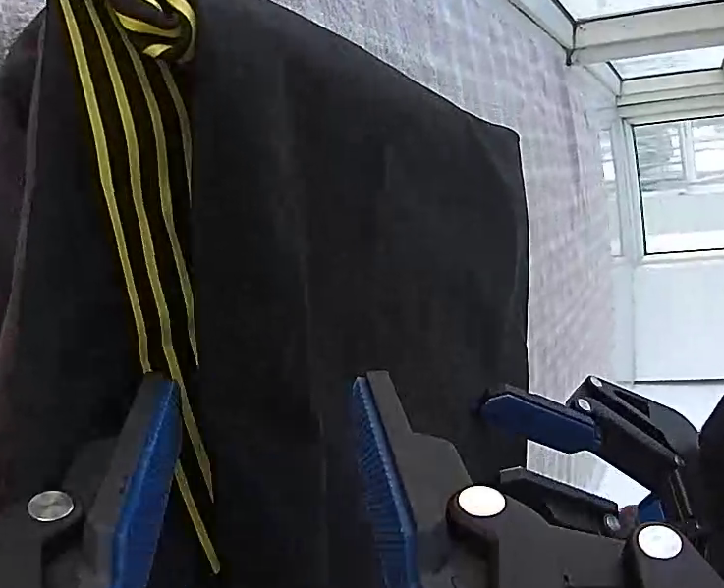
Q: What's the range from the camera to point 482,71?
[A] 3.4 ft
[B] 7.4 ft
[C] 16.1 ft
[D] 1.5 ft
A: D
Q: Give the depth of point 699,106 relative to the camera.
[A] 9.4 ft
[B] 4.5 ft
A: B
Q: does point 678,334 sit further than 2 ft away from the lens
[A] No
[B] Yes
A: B
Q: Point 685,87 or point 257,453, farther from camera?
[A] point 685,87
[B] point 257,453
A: A
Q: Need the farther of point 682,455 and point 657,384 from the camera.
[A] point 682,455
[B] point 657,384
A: B
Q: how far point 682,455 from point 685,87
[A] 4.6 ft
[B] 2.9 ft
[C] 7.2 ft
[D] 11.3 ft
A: A
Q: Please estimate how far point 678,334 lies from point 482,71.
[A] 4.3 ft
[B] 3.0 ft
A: A
